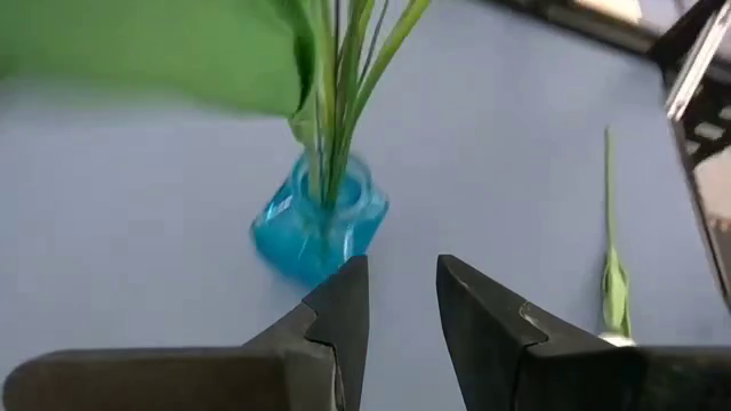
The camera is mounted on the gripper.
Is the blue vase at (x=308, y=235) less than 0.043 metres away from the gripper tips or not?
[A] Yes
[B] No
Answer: B
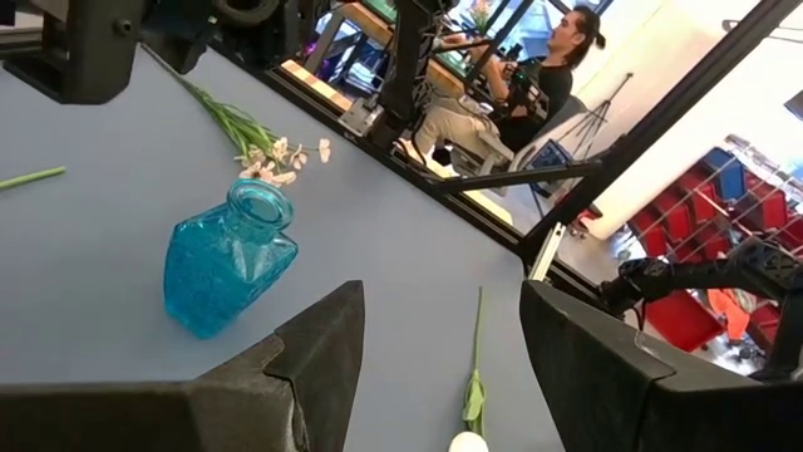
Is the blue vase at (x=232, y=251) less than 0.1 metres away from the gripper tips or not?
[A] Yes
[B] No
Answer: B
